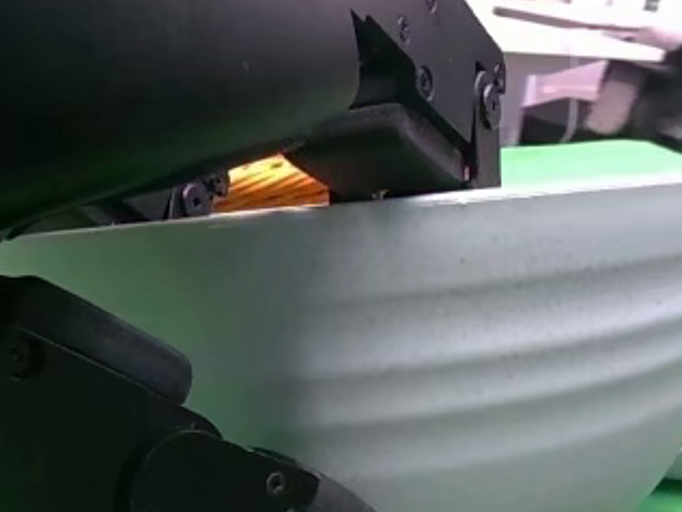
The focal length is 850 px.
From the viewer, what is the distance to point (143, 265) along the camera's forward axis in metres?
0.15

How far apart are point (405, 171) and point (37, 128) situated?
0.08 meters

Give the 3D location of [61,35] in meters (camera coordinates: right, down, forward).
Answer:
(-0.024, -0.019, 0.075)

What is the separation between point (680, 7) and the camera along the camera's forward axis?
2967mm

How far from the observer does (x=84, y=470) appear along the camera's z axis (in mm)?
102

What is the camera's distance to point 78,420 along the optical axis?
10.2cm

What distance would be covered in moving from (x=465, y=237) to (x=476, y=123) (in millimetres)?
26

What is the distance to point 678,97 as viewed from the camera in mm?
2060

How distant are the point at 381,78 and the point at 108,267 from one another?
2.23 inches

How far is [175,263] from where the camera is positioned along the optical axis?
0.14 metres

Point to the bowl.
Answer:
(536, 388)

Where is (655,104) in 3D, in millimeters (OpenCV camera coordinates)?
(757, -363, 2038)

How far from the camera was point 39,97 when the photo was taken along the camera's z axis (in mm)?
74

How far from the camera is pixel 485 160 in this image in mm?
164
